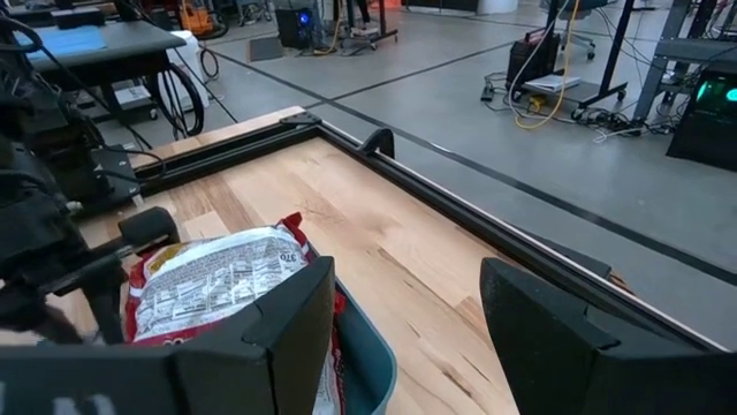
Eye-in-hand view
- Let me know the depth of pixel (401, 75). Measure in m. Reply in plain English.
- 4.05 metres, roughly.
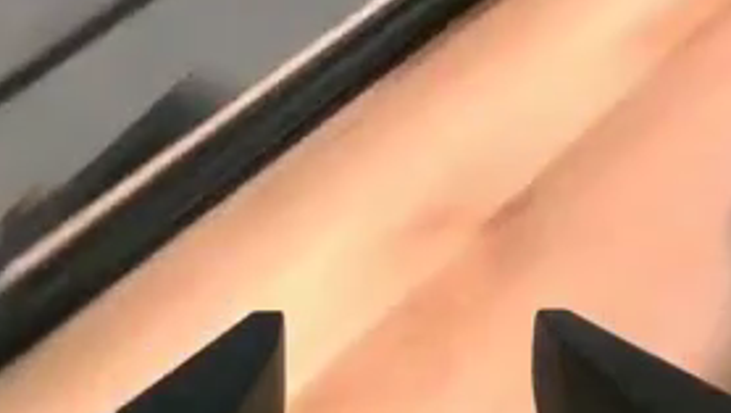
- Let me know the depth of pixel (561, 401). Measure in m. Reply in plain English.
- 0.09 metres, roughly.
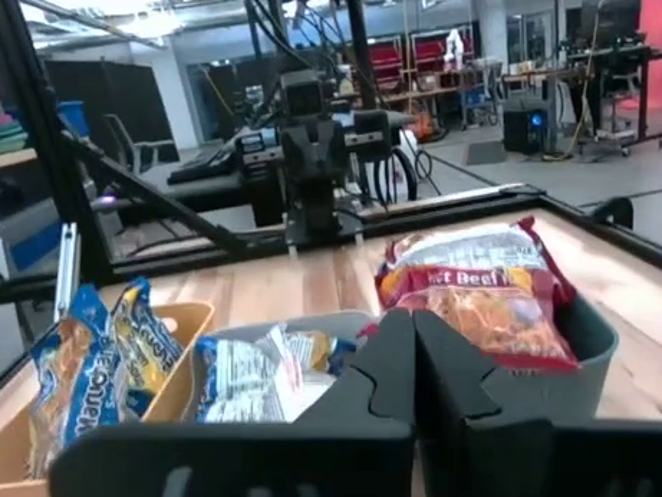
- Let me know the depth of pixel (217, 181). Measure in m. Reply in plain English.
- 1.17 metres, roughly.
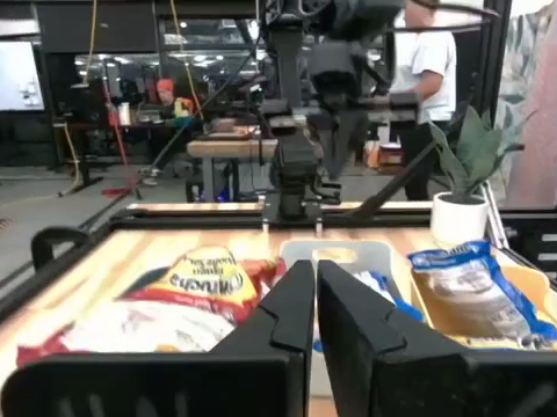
- Let me know the depth of pixel (11, 88). Measure in m. Reply in plain English.
- 4.34 metres, roughly.
